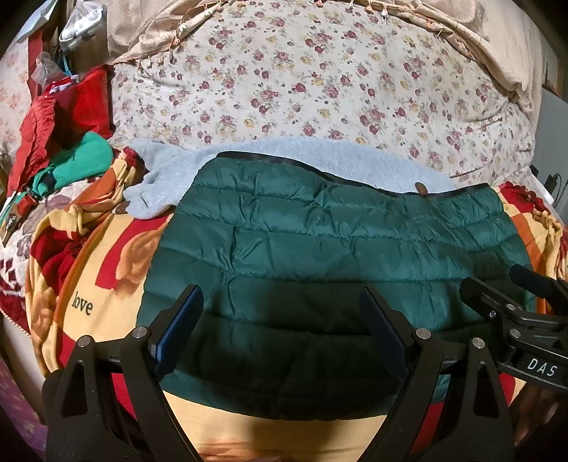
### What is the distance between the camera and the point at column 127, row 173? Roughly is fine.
The point at column 127, row 173 sits about 16 in away.

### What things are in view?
A dark green quilted item, a pale grey cloth, floral fabric, a patterned blanket, red and teal items, plastic bags and black gripper parts.

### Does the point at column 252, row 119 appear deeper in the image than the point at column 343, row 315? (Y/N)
Y.

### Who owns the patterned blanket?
I can't tell from the photo who owns it.

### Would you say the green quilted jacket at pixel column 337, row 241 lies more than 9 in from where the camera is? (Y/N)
N.

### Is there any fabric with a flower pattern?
Yes, there is.

